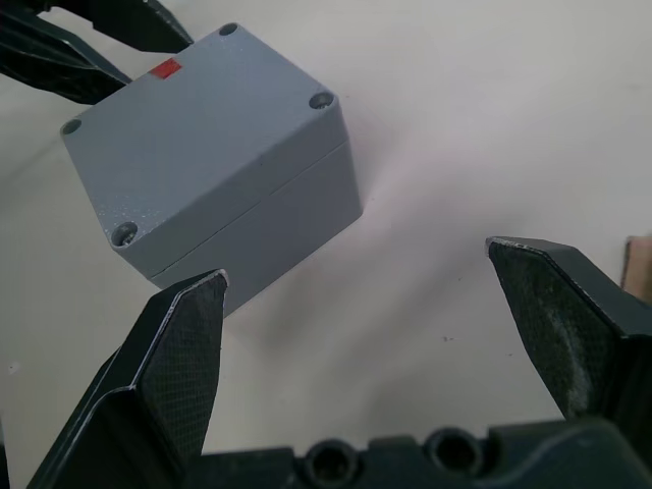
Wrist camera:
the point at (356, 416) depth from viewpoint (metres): 0.116
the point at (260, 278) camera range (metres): 0.141
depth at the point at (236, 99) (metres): 0.122
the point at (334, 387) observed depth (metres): 0.121
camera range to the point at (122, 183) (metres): 0.113
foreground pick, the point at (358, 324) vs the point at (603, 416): point at (603, 416)
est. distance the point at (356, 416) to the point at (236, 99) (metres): 0.102
